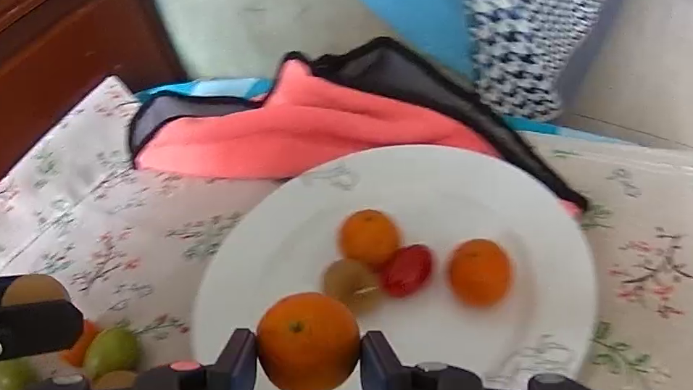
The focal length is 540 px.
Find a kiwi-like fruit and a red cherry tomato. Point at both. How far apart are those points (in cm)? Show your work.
Kiwi-like fruit: at (351, 283), depth ≈ 25.3 cm
Red cherry tomato: at (407, 270), depth ≈ 25.9 cm
Offset in the image plane ≈ 2.9 cm
Depth offset = 25.9 - 25.3 = 0.6 cm
Straight-line distance = sqrt(offset in the image plane^2 + depth offset^2) = sqrt(2.9^2 + 0.6^2) = 3.0 cm
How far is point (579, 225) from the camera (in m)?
0.272
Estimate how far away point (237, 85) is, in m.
0.501
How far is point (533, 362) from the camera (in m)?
0.213
